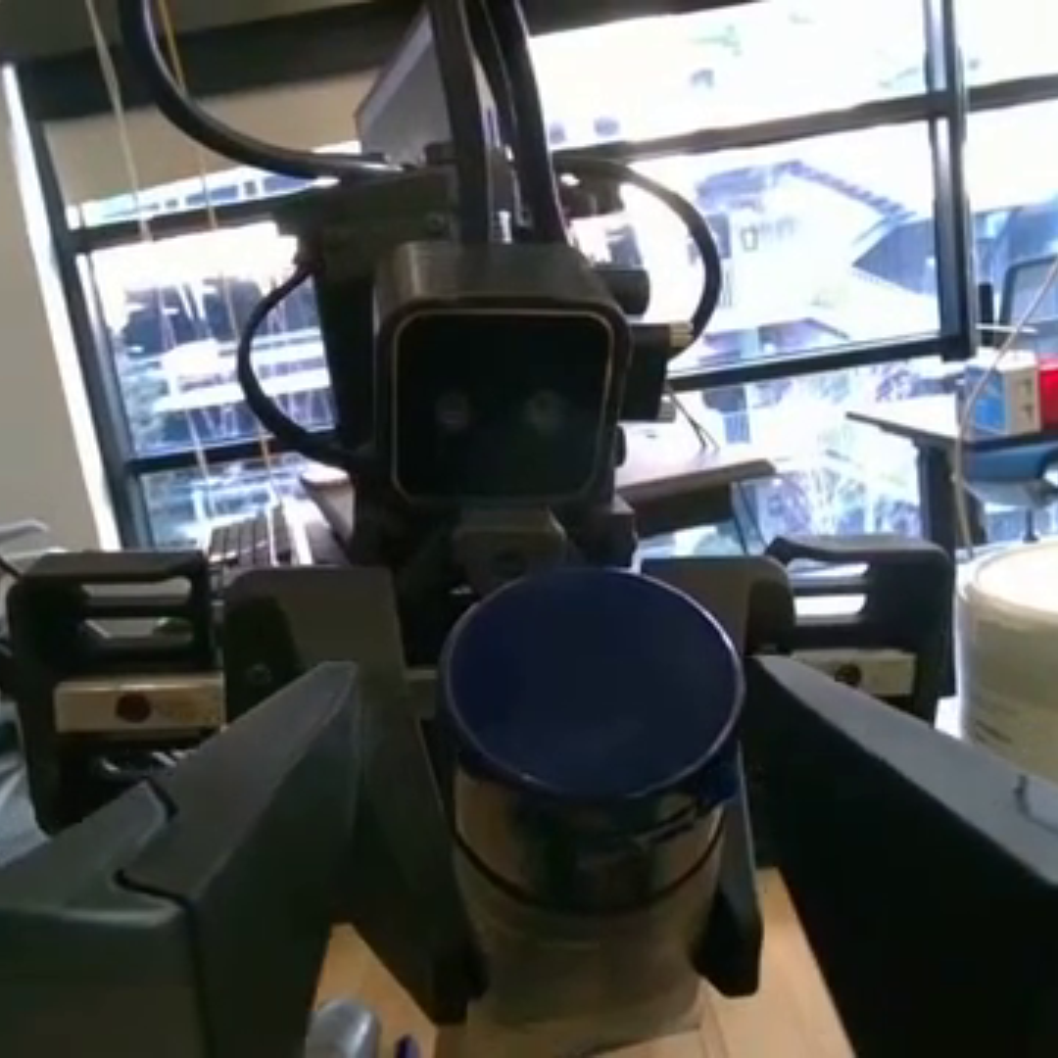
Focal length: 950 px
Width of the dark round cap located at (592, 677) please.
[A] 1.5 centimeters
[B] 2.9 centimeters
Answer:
B
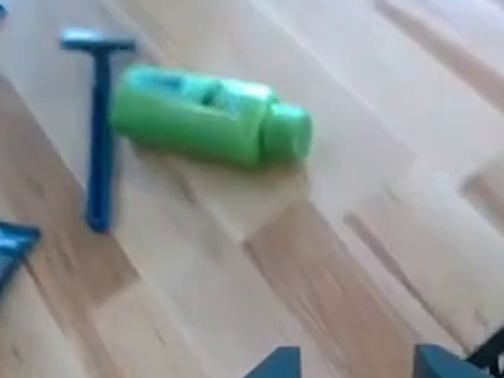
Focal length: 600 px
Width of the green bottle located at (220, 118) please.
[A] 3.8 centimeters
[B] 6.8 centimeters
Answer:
A
